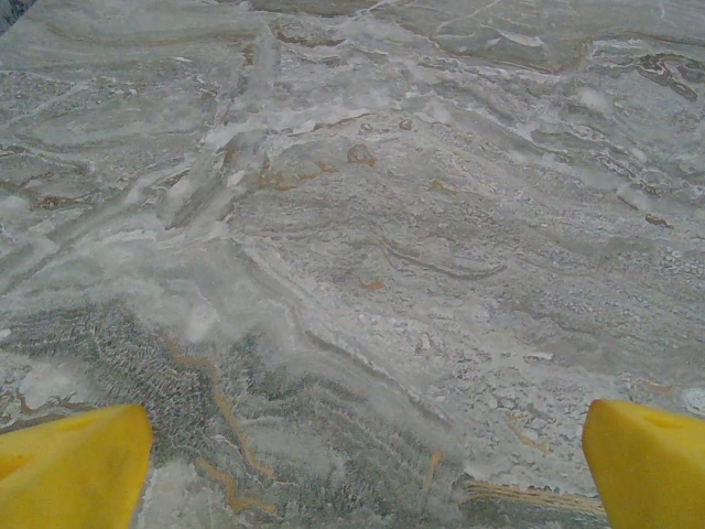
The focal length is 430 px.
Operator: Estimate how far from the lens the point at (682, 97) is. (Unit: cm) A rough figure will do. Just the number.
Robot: 25
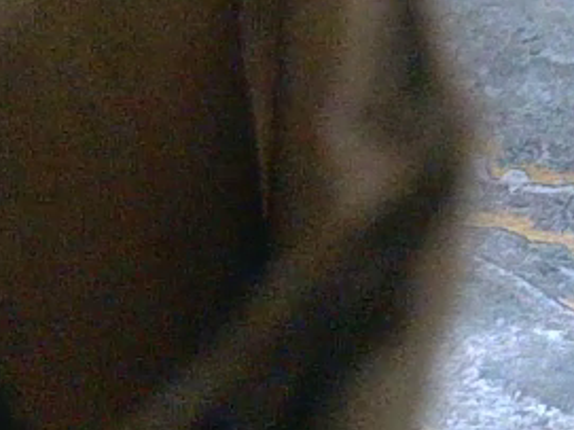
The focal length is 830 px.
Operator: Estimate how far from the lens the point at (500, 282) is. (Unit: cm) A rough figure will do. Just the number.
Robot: 13
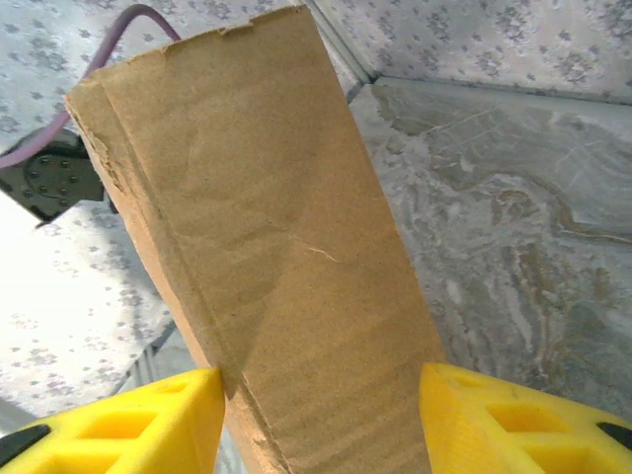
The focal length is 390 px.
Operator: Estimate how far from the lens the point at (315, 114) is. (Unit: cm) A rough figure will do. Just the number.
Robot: 9
